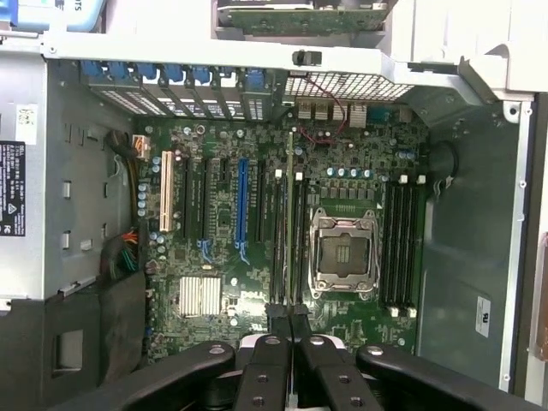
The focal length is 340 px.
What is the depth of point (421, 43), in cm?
39.3
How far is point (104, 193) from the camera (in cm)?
31.2
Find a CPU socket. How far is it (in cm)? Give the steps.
Position in the image: (343, 263)
Edge pixels: (343, 291), (344, 217)
Size in pixels = √((344 - 343)² + (291 - 217)²) = 74 px
Real size ≈ 8.3 cm
Distance from the camera = focal length × real size / size in pixels = 340 × 8.3 / 74 = 38.1 cm
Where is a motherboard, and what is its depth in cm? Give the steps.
Position in the image: (300, 210)
Edge pixels: (149, 239), (422, 228)
Size in pixels = √((422 - 149)² + (239 - 228)²) = 273 px
Real size ≈ 30.5 cm
Distance from the camera = focal length × real size / size in pixels = 340 × 30.5 / 273 = 38.0 cm
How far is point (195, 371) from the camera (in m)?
0.09
